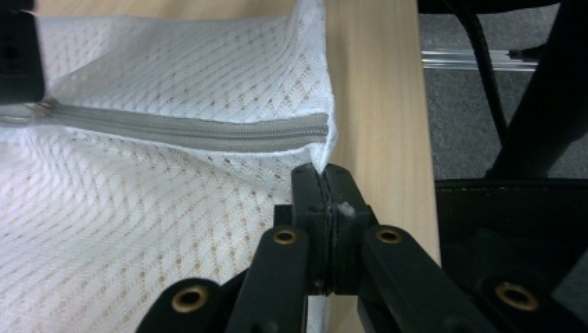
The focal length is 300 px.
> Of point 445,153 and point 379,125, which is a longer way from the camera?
Point 445,153
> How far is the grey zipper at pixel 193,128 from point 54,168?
Around 2.5 inches
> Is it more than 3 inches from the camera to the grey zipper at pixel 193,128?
Yes
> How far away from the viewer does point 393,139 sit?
Around 5.4 inches
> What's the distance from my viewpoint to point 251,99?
Around 5.6 inches
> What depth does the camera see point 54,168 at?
Around 5.2 inches
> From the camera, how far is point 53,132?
Around 6.0 inches
